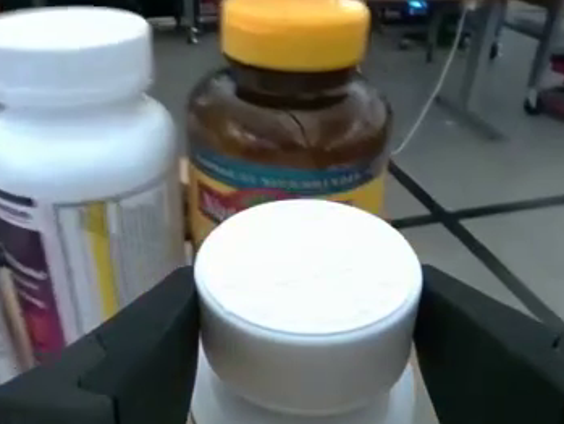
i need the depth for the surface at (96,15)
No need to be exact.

roughly 166 millimeters

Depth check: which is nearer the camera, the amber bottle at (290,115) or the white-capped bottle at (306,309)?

the white-capped bottle

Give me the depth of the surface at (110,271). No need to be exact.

roughly 169 millimeters

